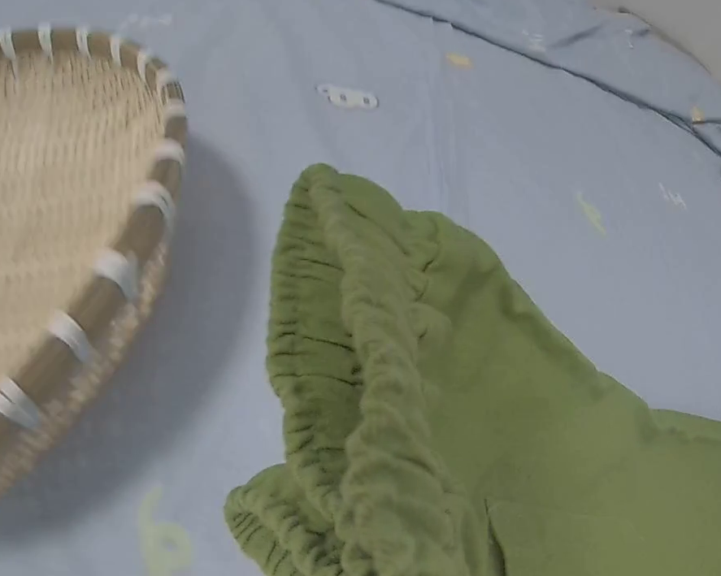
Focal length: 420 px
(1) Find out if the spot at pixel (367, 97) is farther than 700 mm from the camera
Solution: No.
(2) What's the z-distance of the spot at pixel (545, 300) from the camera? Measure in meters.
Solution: Roughly 0.283 m from the viewpoint.
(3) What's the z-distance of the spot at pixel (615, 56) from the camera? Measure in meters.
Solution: About 0.596 m from the camera.
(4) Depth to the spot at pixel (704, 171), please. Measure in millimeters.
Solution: 574 mm or so.
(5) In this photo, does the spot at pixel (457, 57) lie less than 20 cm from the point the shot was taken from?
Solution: No.
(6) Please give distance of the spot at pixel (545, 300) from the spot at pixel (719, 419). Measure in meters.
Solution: roughly 0.197 m
